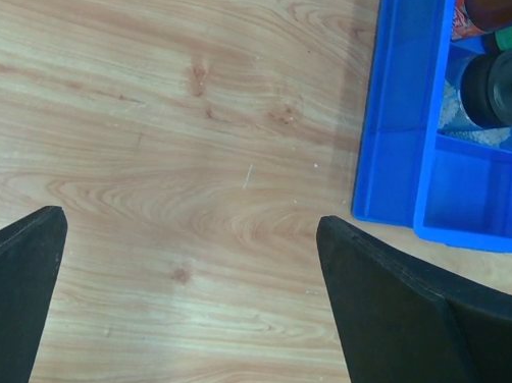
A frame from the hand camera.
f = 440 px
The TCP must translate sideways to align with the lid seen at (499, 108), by 9 inches to the right.
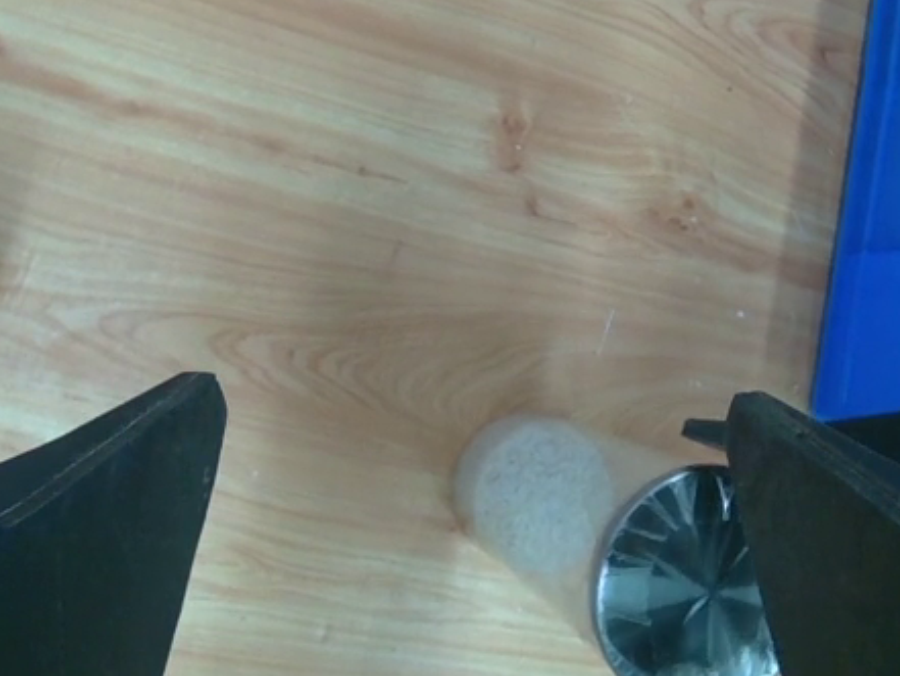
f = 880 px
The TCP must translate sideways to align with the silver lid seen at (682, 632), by 2 inches to the right.
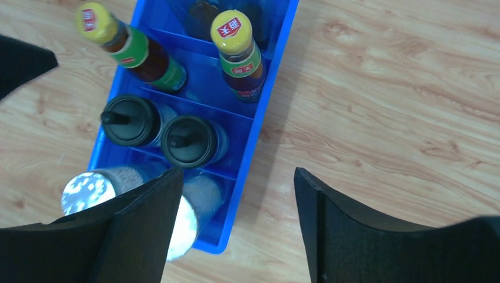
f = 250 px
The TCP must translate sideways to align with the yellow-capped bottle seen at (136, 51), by 4 inches to the left.
